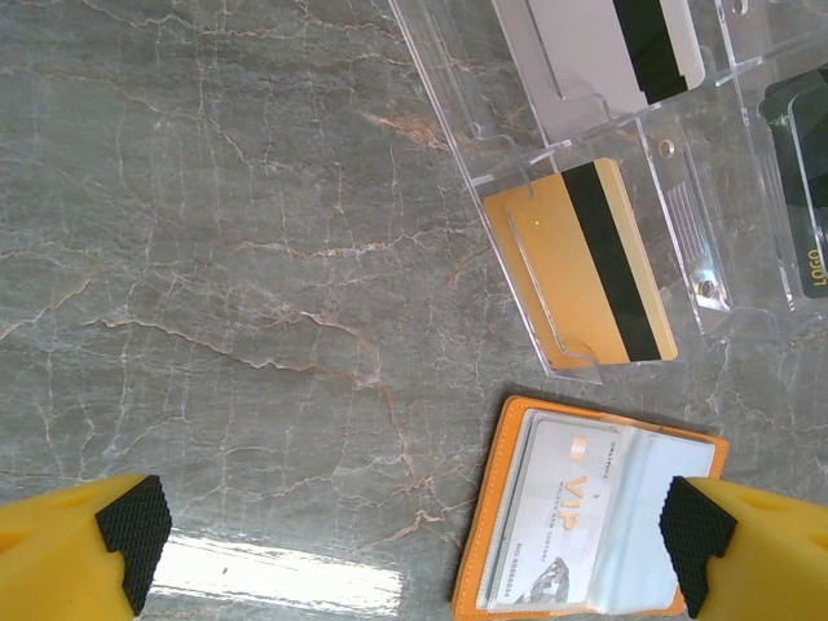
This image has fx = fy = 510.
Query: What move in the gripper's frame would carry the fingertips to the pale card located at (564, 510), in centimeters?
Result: Move 7.1 centimeters to the right, 11.7 centimeters down and 10.7 centimeters forward.
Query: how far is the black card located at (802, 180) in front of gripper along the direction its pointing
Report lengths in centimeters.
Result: Something like 11.7 centimeters.
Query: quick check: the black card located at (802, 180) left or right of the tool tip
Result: Right for the black card located at (802, 180).
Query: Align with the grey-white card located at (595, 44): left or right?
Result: I'd say right.
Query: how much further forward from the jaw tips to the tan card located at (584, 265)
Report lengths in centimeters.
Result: 12.0 centimeters.
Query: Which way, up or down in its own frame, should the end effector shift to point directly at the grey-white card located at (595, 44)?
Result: It's up.
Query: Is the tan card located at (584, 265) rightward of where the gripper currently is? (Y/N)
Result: Y.
